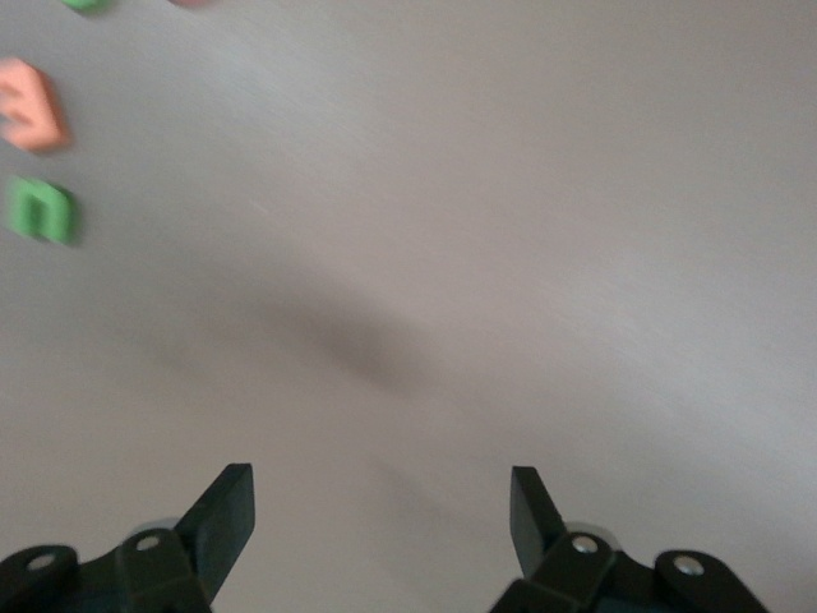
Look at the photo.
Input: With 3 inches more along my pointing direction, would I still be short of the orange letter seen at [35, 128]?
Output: No.
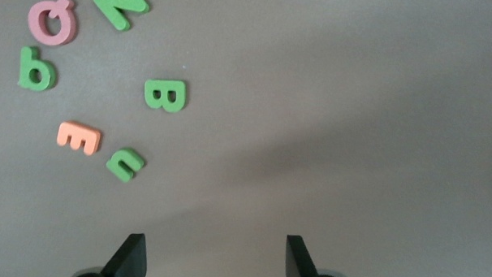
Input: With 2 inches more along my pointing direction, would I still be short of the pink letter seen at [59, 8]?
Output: Yes.
